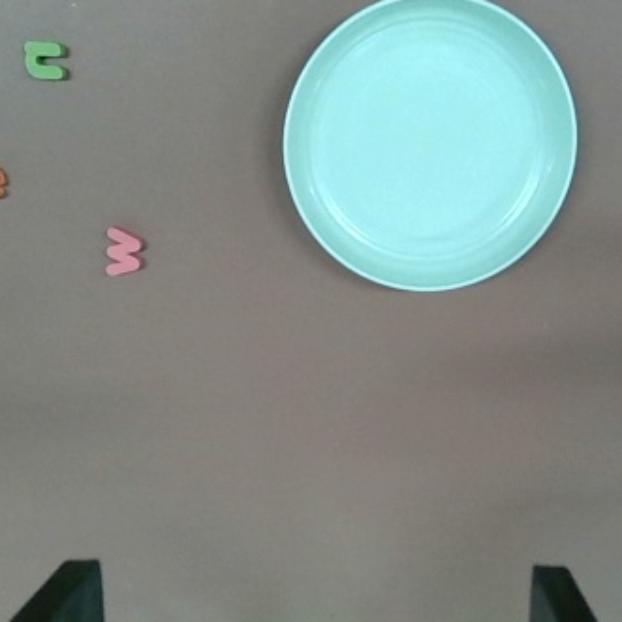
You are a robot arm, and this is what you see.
[INFO] green plate pixel: x=429, y=141
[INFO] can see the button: Nope.
